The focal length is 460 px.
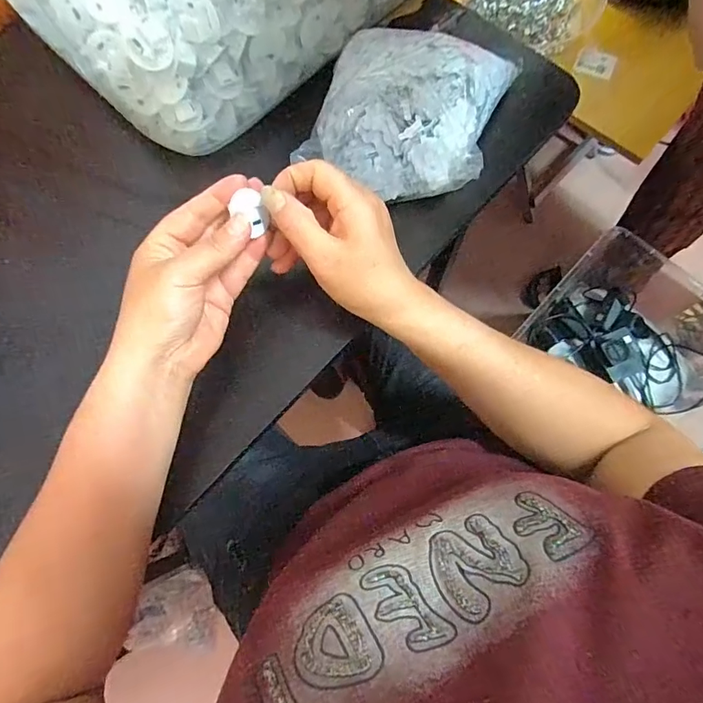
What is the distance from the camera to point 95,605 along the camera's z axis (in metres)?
0.269

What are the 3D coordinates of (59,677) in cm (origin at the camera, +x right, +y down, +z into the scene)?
(-16.0, 17.8, 25.0)

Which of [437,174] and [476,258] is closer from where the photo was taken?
[437,174]

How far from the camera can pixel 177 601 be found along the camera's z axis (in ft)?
2.874

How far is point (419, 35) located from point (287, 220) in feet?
0.724

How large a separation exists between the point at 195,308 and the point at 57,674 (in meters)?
0.219

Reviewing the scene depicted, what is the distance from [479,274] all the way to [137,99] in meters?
0.952

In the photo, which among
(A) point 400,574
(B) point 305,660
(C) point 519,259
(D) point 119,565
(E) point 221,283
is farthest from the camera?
(C) point 519,259

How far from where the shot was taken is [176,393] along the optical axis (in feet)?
1.022

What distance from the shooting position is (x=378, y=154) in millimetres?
391

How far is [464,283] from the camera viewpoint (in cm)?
118.9

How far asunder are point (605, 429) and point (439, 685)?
0.242 meters

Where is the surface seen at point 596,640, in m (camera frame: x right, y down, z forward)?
(0.097, 0.115, 0.182)

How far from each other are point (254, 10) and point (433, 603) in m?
0.402

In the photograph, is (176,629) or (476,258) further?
(476,258)

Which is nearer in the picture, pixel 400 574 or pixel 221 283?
pixel 400 574

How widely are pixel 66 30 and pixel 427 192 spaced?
1.083 ft

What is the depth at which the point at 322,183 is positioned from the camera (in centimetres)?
30.8

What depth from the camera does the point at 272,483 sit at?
52.4cm

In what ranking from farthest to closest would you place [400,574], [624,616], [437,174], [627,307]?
1. [627,307]
2. [437,174]
3. [400,574]
4. [624,616]

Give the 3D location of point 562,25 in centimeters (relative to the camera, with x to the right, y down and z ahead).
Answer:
(34.8, -53.7, 75.5)

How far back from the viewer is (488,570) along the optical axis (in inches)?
8.91

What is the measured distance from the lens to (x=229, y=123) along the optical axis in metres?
0.410
